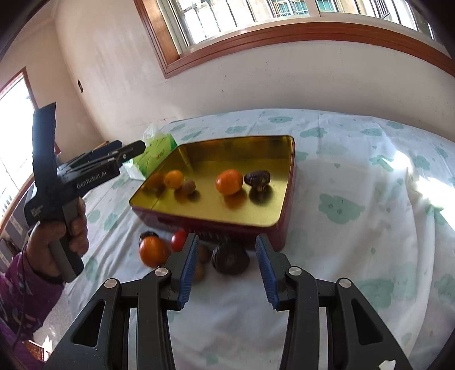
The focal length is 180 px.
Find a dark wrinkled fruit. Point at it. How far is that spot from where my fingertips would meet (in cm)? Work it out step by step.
Where the fingertips would meet: at (228, 242), depth: about 12.9 cm
Dark wrinkled fruit: at (229, 258), depth: about 16.6 cm
Ahead = object depth - fingertip depth = 16.6 - 12.9 = 3.7 cm
Right of the fingertips: about 0.2 cm
Down from the fingertips: about 2.8 cm
Distance = sqrt(ahead^2 + right^2 + down^2) = sqrt(3.7^2 + 0.2^2 + 2.8^2) = 4.6 cm
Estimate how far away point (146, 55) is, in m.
0.69
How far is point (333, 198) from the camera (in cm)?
20.3
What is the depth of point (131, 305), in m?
0.06
